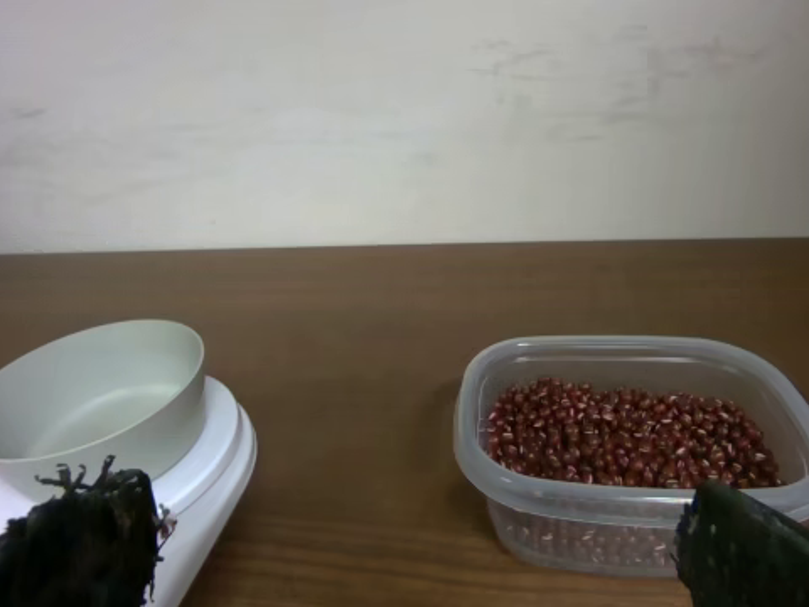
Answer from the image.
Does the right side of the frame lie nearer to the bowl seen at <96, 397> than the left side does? no
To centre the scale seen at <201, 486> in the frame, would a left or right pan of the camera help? left
